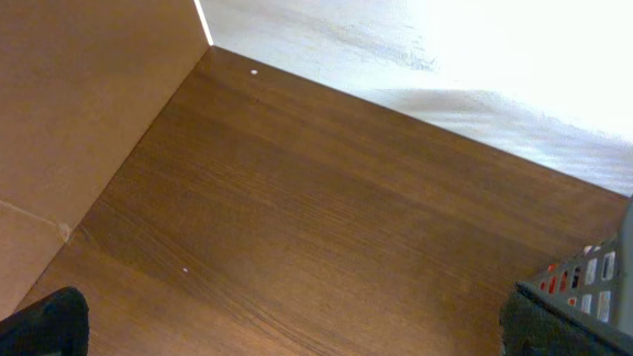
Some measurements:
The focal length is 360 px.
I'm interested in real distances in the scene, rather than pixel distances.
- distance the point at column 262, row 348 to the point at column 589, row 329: 48.2 cm
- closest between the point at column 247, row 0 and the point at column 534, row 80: the point at column 534, row 80
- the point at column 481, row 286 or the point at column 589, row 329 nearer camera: the point at column 589, row 329
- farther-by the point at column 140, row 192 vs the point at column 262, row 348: 9.4 cm
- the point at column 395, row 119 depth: 63.0 cm
